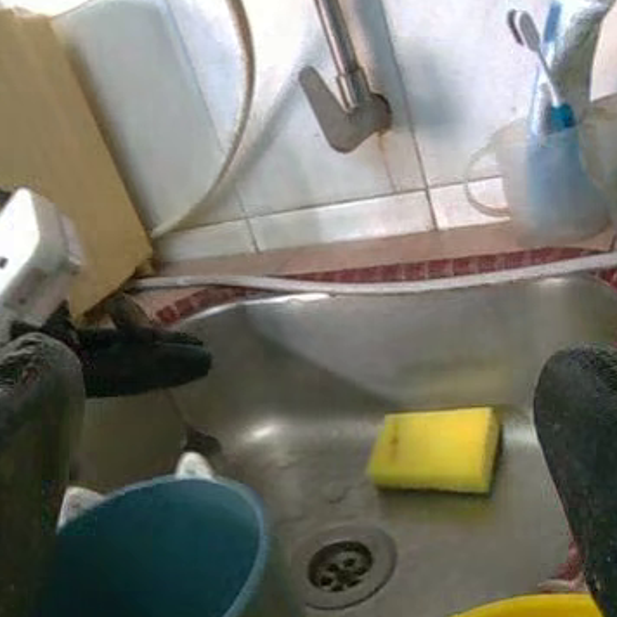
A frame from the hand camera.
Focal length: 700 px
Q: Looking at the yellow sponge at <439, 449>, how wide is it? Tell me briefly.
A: 63 millimeters
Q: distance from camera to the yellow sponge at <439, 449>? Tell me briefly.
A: Maybe 554 millimeters.
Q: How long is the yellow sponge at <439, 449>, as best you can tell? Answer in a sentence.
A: My estimate is 96 millimeters.
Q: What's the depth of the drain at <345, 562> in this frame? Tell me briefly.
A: 533 millimeters, roughly.
